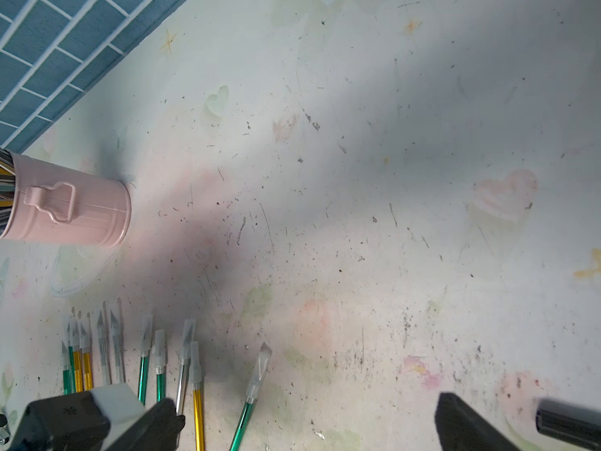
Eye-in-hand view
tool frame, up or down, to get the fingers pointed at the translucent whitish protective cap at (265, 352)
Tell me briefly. Shift down.
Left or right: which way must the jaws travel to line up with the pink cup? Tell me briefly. Left, no doubt.
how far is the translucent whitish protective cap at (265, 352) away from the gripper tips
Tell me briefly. Looks like 18.3 centimetres.
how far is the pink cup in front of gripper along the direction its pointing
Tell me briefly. About 24.1 centimetres, forward only.
